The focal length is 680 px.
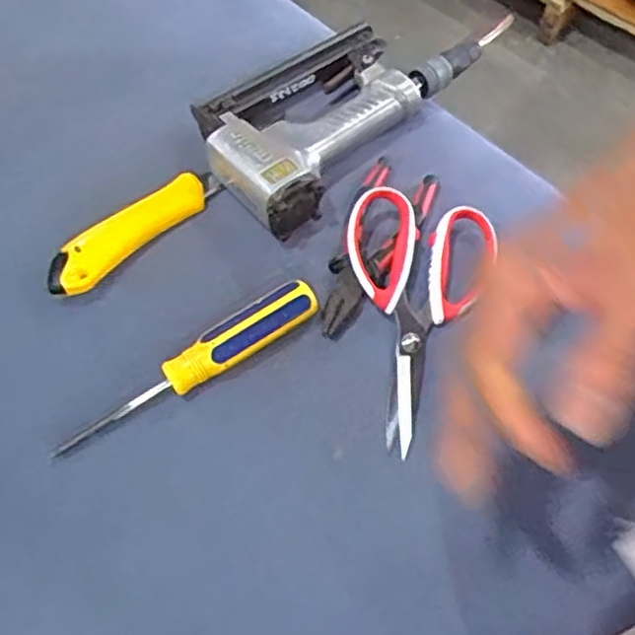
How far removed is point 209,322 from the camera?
0.486 meters

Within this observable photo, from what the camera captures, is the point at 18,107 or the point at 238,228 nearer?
the point at 238,228

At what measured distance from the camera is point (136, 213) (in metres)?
0.502

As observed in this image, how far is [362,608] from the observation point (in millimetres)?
408

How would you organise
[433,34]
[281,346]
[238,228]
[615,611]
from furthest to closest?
[433,34] > [238,228] > [281,346] > [615,611]

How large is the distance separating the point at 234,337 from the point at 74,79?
12.25 inches

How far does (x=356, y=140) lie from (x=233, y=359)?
0.209 meters

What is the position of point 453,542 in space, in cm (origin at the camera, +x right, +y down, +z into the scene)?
(8.4, 13.9, 41.9)

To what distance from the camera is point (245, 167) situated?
1.607ft

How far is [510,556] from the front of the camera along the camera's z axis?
417 mm

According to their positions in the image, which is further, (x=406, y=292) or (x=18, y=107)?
(x=18, y=107)

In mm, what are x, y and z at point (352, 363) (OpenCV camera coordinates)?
(24, 32, 474)

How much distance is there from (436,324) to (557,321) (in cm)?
21.0

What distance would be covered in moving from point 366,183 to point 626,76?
135.2cm

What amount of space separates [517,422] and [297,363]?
0.742 ft

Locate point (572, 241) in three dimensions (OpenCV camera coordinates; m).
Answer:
(0.107, -0.032, 0.284)

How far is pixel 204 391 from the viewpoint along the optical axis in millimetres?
458

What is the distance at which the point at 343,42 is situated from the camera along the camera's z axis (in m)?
0.581

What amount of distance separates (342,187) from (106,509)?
291mm

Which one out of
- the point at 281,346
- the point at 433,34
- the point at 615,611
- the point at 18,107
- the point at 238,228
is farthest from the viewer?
the point at 433,34

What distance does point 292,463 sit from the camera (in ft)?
1.467

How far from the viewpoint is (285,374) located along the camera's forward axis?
47.0 cm

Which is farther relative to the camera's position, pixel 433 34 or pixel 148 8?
pixel 433 34
